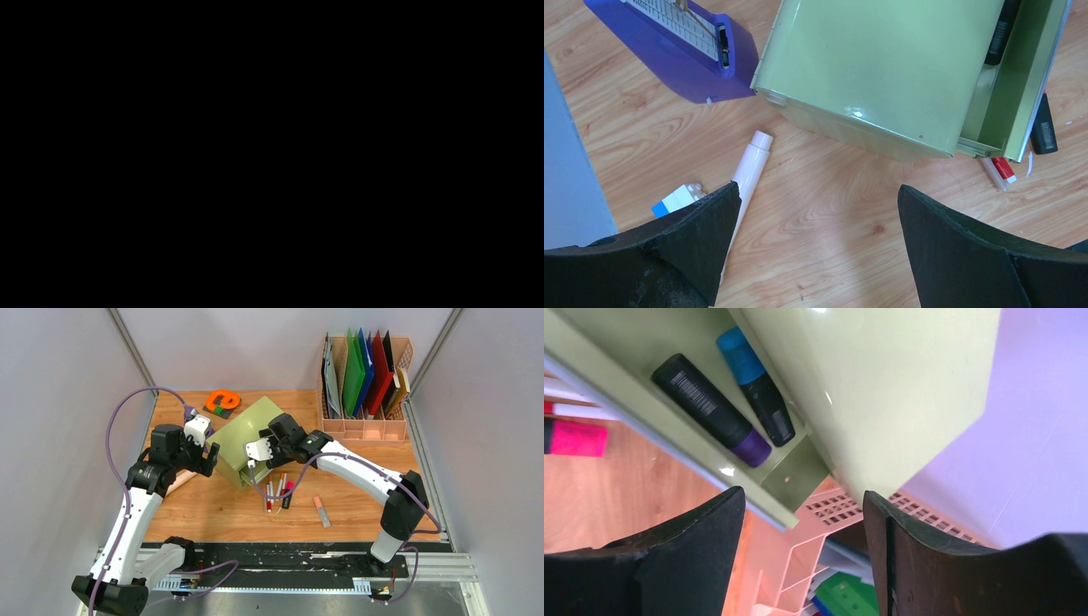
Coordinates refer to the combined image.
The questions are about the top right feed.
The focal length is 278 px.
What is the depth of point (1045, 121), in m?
0.34
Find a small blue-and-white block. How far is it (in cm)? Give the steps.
Pixel: (676, 198)
Endpoints: (653, 210), (700, 187)
Size in pixels = √((700 − 653)² + (210 − 187)²) = 52 px
True size ≈ 6.7 cm
Depth = focal length × true size ÷ size in pixels = 278 × 6.7 ÷ 52 = 35.8 cm
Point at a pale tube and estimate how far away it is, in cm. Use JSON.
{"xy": [750, 161], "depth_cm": 36.1}
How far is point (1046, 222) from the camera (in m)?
0.34
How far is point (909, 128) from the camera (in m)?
0.19
